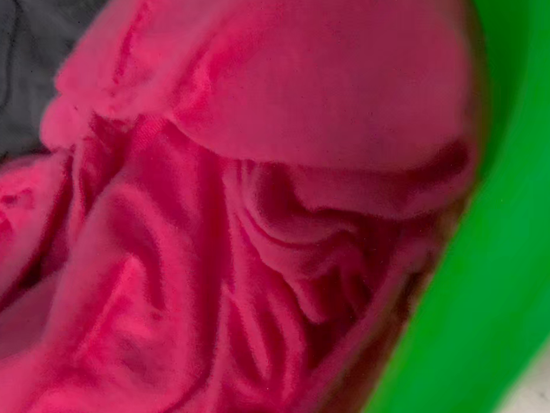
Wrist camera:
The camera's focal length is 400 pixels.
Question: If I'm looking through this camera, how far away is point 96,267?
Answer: 12.2 centimeters

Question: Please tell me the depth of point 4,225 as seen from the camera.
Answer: 16.7 centimeters

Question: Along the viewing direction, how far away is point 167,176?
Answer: 12.4 centimeters

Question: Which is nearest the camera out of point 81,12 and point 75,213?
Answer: point 75,213

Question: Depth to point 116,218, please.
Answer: 12.4 centimeters

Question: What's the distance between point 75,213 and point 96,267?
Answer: 3.3 centimeters

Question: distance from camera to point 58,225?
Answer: 15.6 centimeters

